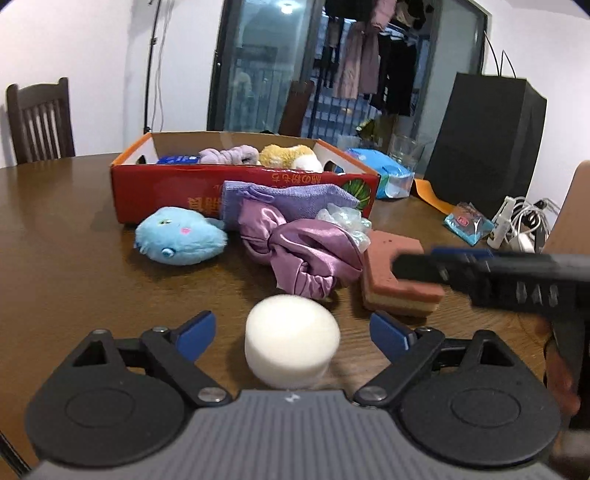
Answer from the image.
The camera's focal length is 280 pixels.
> what's the real distance the point at (406, 357) to the point at (354, 176)
(Unit: cm)
~28.0 cm
> Give me the depth of the point at (406, 357). (Unit: cm)
7.6 cm.
> What's the camera depth reading for the point at (336, 28) (cm)?
232.9 cm from the camera.
> What is the depth value of the point at (416, 186) (cm)?
Looks like 54.1 cm.
